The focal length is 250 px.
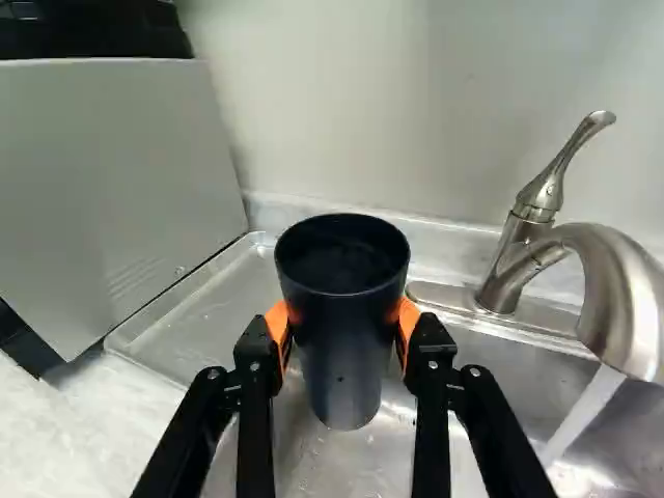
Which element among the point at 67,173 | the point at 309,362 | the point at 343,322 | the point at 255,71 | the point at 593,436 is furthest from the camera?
the point at 255,71

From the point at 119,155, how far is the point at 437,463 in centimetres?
41.4

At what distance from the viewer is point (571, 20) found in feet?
0.885

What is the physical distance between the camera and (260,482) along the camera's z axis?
8.0 centimetres

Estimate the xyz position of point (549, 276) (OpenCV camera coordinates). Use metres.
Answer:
(0.345, 0.028, 0.408)

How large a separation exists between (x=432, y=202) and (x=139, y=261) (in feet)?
1.520

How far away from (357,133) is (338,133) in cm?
3.4

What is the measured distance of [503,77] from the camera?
0.320 m

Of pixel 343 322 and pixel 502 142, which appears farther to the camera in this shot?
pixel 502 142

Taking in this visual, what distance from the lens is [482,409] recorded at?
103 millimetres

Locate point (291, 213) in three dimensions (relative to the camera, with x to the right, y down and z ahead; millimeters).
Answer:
(-107, -98, 527)

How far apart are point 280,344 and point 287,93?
0.442 metres

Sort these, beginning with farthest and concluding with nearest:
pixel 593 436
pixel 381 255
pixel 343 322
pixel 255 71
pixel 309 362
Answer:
pixel 255 71 → pixel 593 436 → pixel 381 255 → pixel 309 362 → pixel 343 322

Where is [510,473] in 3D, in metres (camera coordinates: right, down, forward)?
(0.057, 0.071, 0.081)

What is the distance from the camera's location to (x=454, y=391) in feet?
0.380

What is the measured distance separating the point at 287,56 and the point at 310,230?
0.389m

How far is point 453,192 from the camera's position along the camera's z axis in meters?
0.419

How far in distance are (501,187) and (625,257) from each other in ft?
0.921

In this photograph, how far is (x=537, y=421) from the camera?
33.6 centimetres

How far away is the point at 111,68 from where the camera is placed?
266mm

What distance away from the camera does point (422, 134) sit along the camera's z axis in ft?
1.275

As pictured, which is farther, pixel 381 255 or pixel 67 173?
pixel 67 173

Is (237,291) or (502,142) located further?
(237,291)
